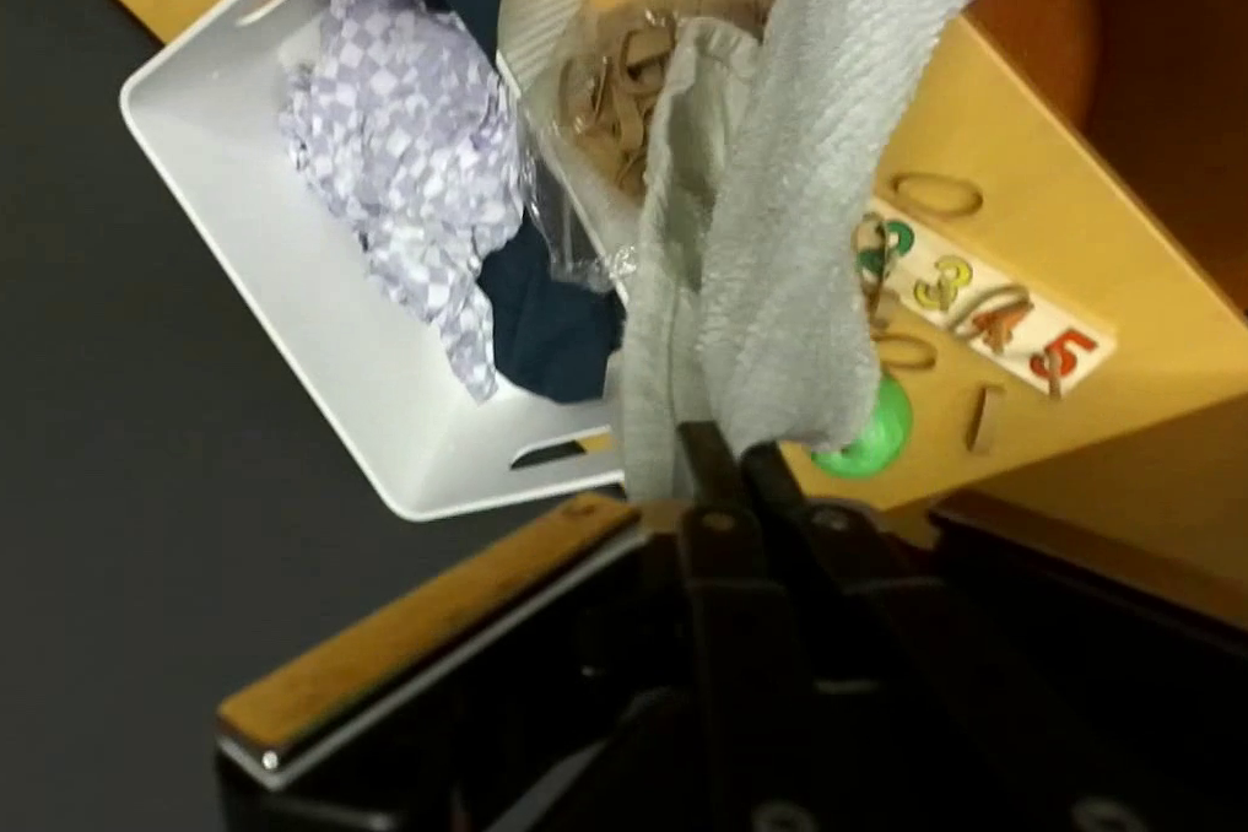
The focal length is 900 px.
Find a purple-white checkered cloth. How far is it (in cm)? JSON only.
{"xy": [398, 115], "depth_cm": 57.1}
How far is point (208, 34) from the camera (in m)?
0.58
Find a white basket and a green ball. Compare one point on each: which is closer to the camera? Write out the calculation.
White basket: pixel (436, 443), depth ≈ 76.5 cm
Green ball: pixel (866, 465), depth ≈ 64.5 cm
Compare the depths: 64.5 < 76.5
Answer: green ball
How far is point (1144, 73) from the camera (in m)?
0.72
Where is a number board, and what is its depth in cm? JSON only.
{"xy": [944, 281], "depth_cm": 61.4}
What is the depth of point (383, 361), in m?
0.74
